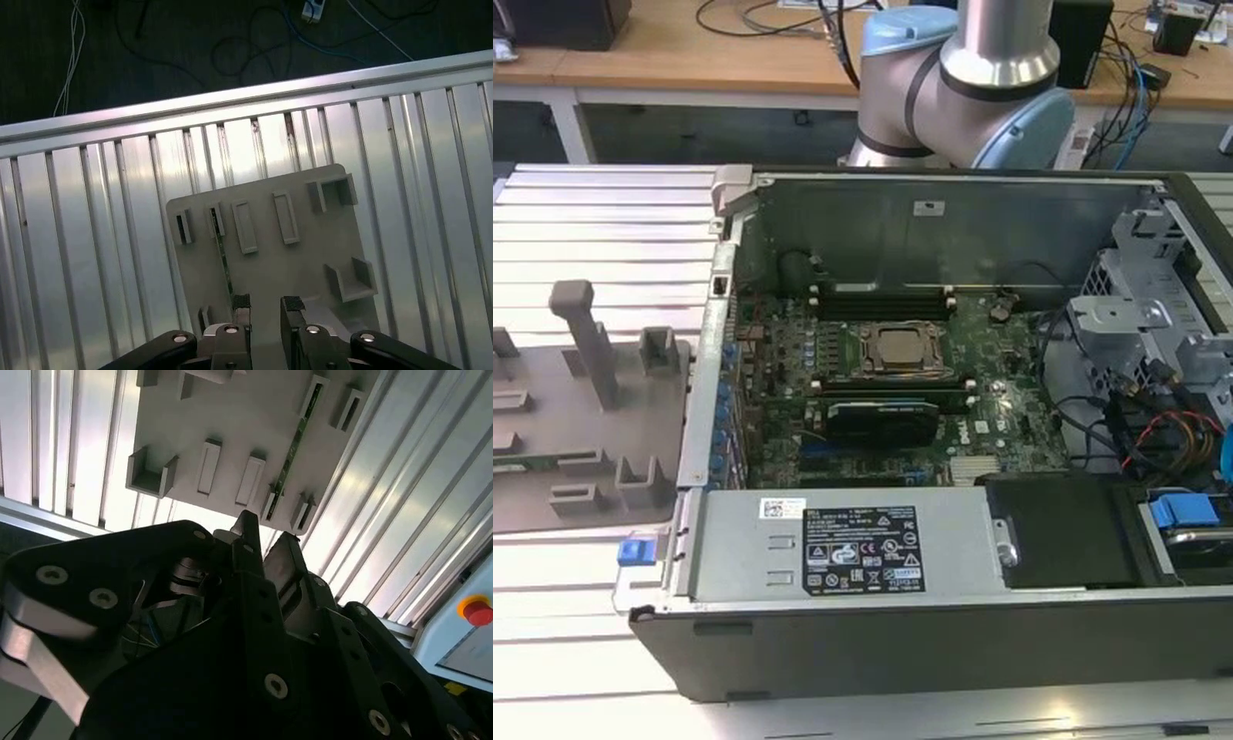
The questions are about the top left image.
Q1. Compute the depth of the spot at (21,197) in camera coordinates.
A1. ~35 cm

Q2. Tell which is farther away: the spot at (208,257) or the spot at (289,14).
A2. The spot at (289,14)

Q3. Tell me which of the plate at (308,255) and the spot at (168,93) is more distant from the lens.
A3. The spot at (168,93)

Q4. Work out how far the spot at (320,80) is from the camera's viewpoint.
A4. ~36 cm

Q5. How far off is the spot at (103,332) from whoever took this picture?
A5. ~34 cm

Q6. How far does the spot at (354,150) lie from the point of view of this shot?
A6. ~36 cm

